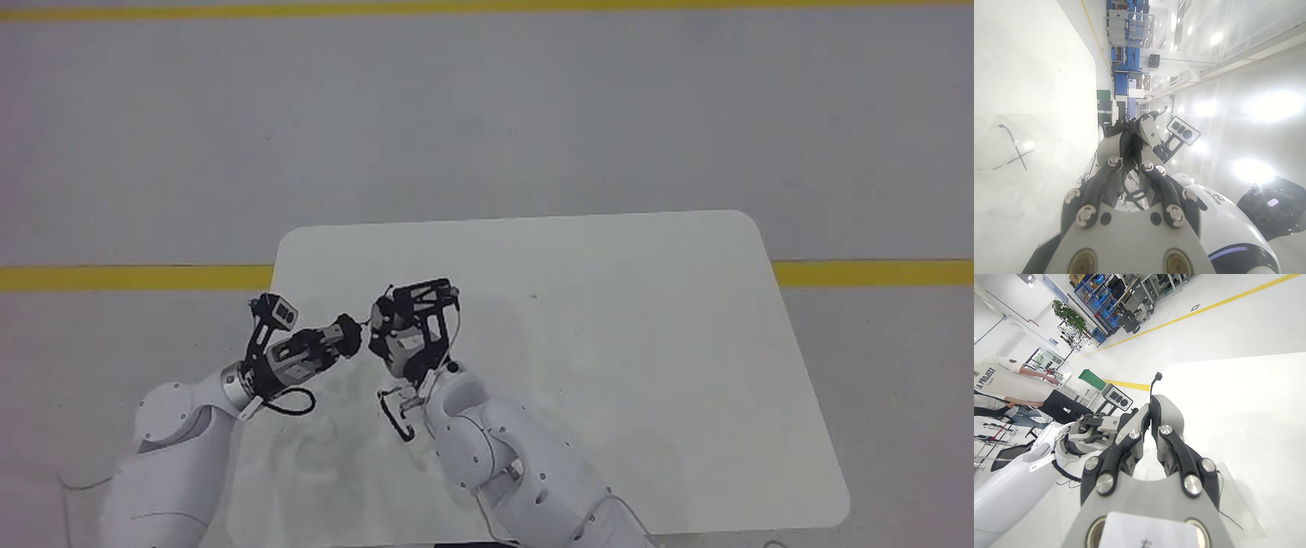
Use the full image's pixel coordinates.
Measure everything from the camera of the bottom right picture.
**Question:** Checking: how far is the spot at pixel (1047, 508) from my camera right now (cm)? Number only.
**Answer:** 159.4

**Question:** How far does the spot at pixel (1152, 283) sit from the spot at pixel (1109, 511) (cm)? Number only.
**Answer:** 453.3

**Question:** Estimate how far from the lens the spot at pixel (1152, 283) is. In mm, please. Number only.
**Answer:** 3160

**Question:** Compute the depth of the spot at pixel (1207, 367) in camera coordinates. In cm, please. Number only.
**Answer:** 39.0

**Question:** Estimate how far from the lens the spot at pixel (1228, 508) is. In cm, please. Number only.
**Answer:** 20.3

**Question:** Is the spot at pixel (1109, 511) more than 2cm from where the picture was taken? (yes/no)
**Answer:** yes

